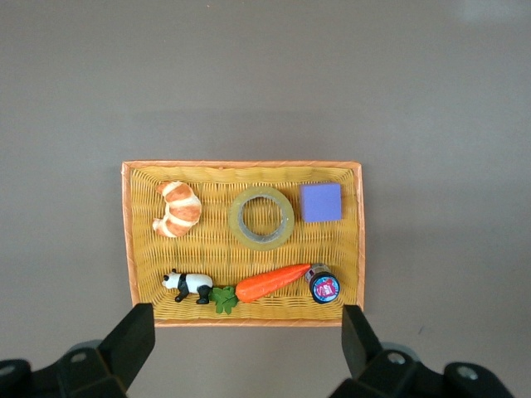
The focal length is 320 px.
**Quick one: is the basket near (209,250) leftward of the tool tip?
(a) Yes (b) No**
a

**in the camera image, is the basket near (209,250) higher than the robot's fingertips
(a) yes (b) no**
a

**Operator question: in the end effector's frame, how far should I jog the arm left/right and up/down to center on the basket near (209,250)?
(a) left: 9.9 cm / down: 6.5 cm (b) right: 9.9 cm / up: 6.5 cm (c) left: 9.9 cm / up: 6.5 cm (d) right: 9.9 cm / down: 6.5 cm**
a

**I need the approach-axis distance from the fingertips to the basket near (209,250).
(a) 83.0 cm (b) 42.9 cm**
b

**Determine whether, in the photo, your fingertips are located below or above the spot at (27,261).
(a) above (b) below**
b

